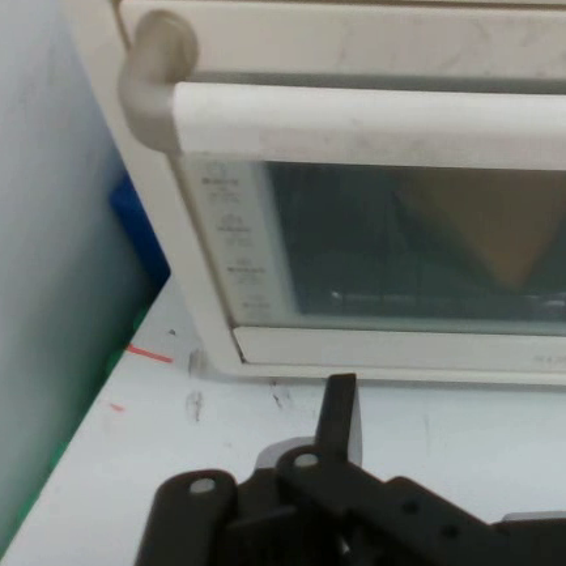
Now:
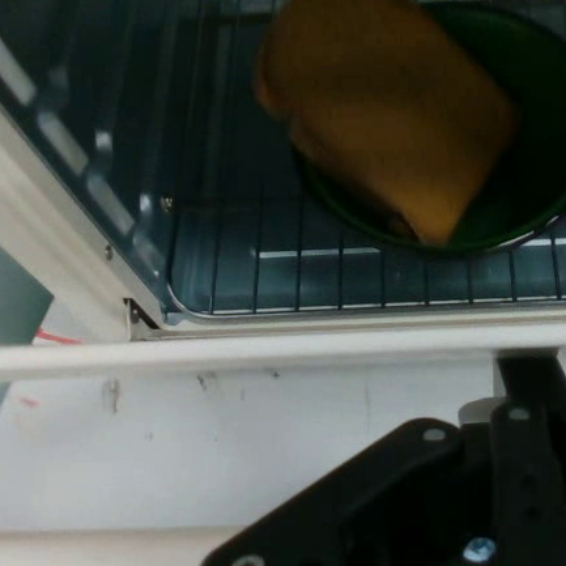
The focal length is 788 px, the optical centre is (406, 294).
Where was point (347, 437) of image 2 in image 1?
[408, 459]
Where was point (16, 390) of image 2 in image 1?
[105, 394]
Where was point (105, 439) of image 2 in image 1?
[187, 444]
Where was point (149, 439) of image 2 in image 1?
[228, 447]
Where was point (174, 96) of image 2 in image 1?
hidden
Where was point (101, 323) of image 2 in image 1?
[215, 331]
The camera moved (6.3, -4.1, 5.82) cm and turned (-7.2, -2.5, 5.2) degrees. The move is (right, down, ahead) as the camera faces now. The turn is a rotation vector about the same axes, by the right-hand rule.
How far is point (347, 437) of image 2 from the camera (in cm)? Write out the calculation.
Same point in image 1: (408, 459)
Lens distortion: small
Without the rotation = (408, 459) rotated by (7.2, 2.5, -5.2) degrees = (452, 356)
Shift in x = 452 - 347 = 105 px
Pixels from centre = 452 - 406 = 46 px
Depth = (focal length · move right - pixels from centre · move ahead) / shift = (788 · 6.3 - 46 · 5.82) / 105 = (4964.4 - 267.72) / 105 = 4696.68 / 105 = 44.7 cm
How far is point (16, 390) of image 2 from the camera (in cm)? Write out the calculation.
Same point in image 1: (105, 394)
Lens distortion: small
Without the rotation = (105, 394) rotated by (7.2, 2.5, -5.2) degrees = (152, 318)
Shift in x = 152 - 16 = 136 px
Pixels from centre = 152 - 406 = -254 px
Depth = (focal length · move right - pixels from centre · move ahead) / shift = (788 · 6.3 - (-254) · 5.82) / 136 = (4964.4 - (-1478.28)) / 136 = 6442.68 / 136 = 47.4 cm
